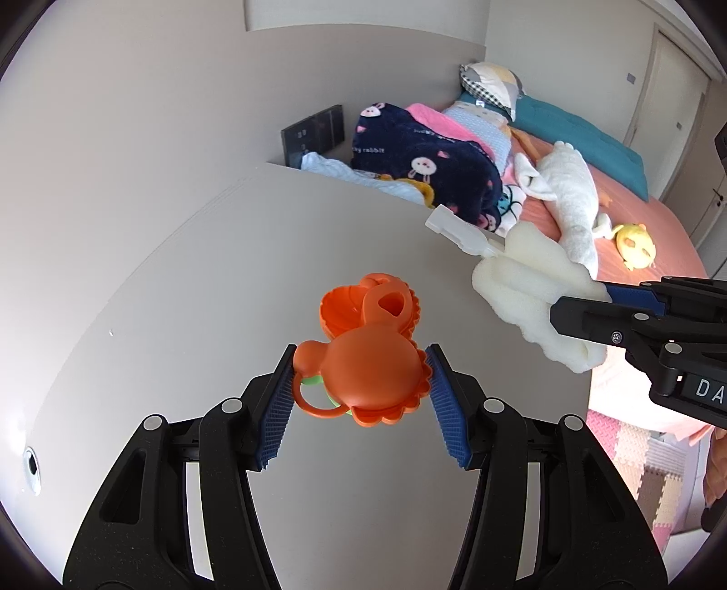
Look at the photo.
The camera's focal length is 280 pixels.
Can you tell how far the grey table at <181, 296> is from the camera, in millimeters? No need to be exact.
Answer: Somewhere near 237 millimeters.
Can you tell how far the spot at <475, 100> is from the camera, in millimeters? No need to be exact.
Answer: It's 1299 millimeters away.
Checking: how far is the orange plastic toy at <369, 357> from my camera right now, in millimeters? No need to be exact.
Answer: It's 95 millimeters away.
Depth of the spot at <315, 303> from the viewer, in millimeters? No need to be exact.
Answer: Roughly 237 millimeters.
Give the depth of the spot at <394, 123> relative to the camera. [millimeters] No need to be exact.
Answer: Roughly 464 millimeters from the viewpoint.
